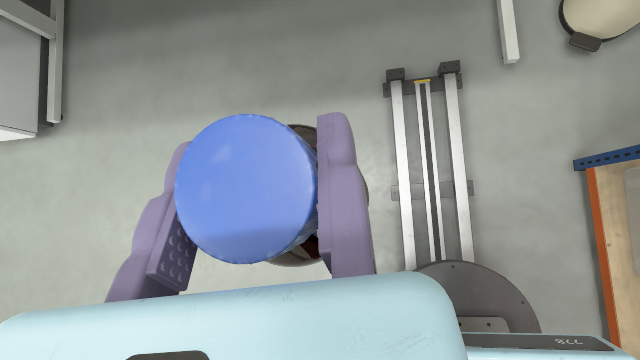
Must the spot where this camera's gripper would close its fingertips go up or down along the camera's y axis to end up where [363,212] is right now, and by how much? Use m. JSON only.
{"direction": "down", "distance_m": 0.027}

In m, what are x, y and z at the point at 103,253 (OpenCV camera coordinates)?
(-1.008, 0.342, 1.409)

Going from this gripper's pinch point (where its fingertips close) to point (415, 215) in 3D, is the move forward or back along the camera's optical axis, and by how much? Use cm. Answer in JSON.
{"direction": "forward", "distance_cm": 104.6}

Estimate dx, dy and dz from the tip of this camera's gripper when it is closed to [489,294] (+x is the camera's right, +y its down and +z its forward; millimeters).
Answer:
(486, 347, 750)

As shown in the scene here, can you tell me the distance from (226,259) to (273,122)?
44mm

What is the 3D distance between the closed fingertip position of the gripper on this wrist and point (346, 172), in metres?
0.033

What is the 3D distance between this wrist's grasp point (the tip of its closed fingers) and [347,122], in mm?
15

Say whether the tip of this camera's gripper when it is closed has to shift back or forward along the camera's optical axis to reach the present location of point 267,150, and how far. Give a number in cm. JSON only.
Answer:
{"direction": "back", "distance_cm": 2.5}

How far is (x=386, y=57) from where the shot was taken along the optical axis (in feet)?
4.061

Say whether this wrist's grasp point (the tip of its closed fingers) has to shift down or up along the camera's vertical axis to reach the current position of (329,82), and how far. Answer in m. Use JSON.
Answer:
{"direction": "up", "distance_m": 0.392}

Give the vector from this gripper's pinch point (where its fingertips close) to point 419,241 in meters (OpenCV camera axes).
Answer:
(0.379, 0.253, 1.035)

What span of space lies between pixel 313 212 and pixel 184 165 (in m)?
0.045

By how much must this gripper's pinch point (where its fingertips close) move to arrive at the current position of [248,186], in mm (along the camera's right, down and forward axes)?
(-22, 21, -25)

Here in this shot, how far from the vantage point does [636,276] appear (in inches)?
36.62

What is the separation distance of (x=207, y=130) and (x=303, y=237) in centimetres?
4.8

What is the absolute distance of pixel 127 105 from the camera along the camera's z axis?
1455mm

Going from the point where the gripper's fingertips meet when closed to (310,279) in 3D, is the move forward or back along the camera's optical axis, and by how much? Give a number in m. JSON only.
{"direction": "forward", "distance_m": 1.100}

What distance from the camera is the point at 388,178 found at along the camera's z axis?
3.918ft

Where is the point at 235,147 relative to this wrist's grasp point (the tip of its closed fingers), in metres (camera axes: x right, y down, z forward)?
(-0.026, 0.009, -0.023)

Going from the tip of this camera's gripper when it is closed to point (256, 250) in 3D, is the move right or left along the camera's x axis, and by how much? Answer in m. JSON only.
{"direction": "left", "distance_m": 0.019}
